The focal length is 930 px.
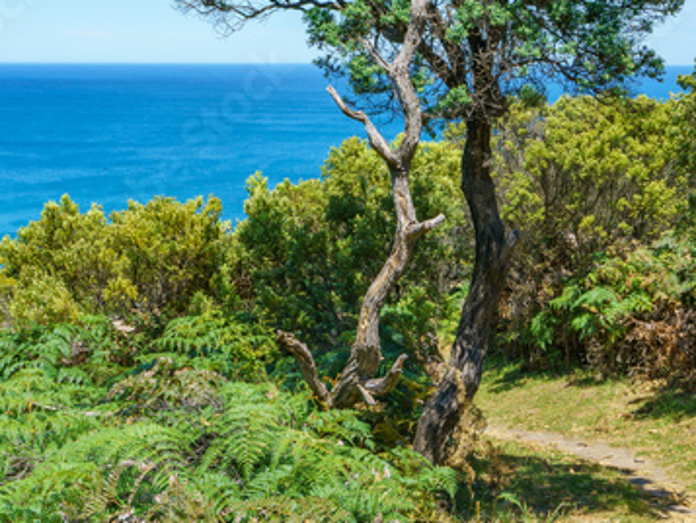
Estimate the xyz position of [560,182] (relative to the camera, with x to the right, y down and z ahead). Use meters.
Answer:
(4.24, -1.61, 18.35)

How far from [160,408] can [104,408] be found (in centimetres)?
46

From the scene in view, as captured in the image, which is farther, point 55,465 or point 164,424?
point 164,424

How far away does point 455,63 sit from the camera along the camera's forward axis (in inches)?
395

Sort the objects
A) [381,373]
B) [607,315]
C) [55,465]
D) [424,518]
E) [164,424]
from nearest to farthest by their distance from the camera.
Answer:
[55,465] → [164,424] → [424,518] → [381,373] → [607,315]

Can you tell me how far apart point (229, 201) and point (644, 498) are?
169 ft

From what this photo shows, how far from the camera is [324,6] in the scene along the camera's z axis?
9.79 m

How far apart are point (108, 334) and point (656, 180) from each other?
41.7ft

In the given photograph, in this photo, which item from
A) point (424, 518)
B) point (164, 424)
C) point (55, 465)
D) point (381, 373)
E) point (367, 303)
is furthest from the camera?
point (381, 373)

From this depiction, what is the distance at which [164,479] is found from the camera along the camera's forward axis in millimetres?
5445

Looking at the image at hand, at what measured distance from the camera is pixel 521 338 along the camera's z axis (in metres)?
18.9

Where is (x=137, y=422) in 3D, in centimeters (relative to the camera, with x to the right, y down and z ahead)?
(-130, 98, 593)

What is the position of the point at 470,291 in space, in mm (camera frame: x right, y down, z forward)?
(1421, 316, 10767)

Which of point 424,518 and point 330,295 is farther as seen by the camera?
point 330,295

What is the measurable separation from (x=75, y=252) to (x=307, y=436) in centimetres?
645

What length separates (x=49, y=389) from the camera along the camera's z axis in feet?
22.1

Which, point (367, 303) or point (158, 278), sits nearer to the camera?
point (367, 303)

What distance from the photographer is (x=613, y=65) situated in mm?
9835

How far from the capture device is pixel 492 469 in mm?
11830

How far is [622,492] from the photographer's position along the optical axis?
35.6 feet

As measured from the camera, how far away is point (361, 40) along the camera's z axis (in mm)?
9417

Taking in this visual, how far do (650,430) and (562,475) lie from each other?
2973mm

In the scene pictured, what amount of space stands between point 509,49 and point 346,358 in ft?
13.7
